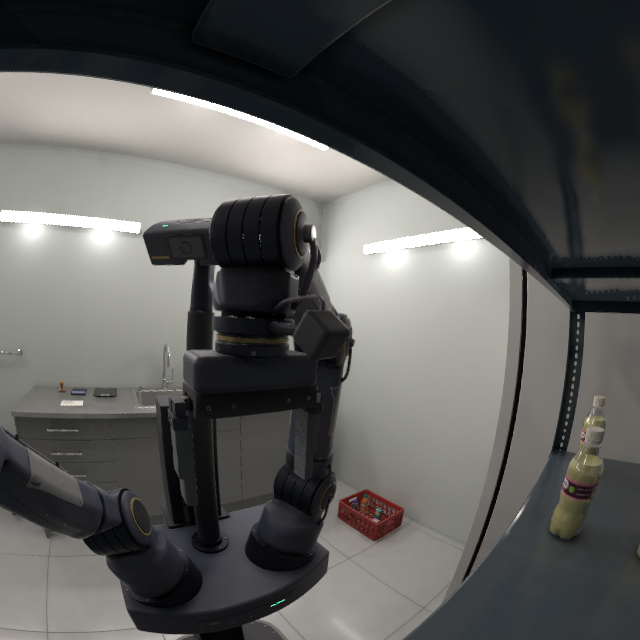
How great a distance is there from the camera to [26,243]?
1.39 m

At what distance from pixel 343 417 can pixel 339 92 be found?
270.5 cm

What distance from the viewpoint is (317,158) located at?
6.738 ft

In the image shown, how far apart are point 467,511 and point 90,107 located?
11.554ft

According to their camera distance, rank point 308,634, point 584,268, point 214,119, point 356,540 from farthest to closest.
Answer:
point 356,540 > point 214,119 > point 308,634 > point 584,268

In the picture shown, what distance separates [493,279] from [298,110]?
6.182 ft

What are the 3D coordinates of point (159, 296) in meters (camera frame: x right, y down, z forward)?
(-1.213, -0.178, 2.080)

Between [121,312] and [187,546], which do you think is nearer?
[187,546]

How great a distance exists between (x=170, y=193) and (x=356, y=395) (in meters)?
2.26

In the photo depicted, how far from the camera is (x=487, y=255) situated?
5.427ft

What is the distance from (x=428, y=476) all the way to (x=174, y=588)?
1.95m

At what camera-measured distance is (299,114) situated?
73 millimetres

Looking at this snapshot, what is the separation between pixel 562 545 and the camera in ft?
0.79

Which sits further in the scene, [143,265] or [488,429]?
[143,265]

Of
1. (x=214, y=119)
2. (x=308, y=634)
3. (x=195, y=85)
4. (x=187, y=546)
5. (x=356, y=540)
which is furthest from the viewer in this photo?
(x=356, y=540)

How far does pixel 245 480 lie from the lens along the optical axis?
6.327ft

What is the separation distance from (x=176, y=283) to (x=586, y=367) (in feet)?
8.06

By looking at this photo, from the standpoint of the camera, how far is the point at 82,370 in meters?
1.71

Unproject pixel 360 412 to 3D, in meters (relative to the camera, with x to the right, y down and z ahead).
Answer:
(0.339, 0.774, 2.455)

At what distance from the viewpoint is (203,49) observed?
60 millimetres

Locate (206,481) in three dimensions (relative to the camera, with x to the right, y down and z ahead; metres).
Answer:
(-0.229, 0.325, 0.525)

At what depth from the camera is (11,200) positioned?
1261mm

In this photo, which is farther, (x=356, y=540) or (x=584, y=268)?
(x=356, y=540)
